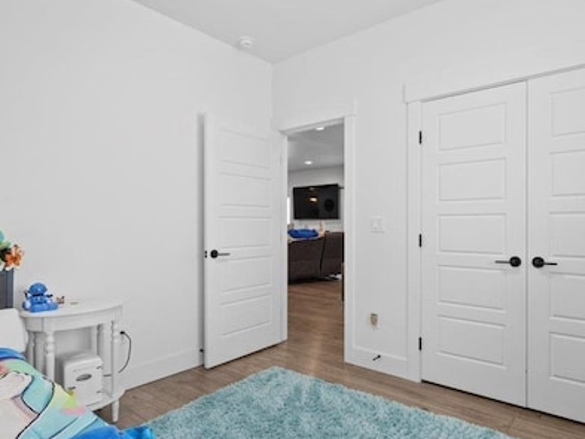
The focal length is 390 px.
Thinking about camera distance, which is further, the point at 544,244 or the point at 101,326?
the point at 101,326

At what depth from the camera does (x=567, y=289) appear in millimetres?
2124

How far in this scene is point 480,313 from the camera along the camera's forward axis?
2507mm

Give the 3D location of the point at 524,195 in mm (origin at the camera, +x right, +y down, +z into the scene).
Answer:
(1492, -151, 2298)

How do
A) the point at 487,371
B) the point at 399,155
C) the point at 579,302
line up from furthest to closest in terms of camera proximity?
the point at 399,155
the point at 487,371
the point at 579,302

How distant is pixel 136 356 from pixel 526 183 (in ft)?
9.75

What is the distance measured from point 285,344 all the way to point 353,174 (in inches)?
70.3

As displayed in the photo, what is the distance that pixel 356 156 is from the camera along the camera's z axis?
3.21m

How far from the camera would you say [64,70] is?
2771mm

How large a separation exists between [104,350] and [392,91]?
271 centimetres

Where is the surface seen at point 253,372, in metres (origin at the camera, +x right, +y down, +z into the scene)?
(-0.27, 1.20, 3.11)

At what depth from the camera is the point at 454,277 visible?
2.64m

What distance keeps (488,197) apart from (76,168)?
9.03 feet

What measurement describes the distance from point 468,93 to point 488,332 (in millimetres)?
1654

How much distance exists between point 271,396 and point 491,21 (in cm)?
290

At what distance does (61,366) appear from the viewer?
2.45m

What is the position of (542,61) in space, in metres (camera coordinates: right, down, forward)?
(1.55, -0.97, 2.20)

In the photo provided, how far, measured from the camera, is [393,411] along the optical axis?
2308 millimetres

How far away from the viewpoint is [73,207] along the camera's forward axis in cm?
279

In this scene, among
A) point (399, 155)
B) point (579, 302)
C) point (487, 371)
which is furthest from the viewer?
point (399, 155)

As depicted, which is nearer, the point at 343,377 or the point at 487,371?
the point at 487,371

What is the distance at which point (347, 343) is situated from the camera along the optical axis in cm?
325
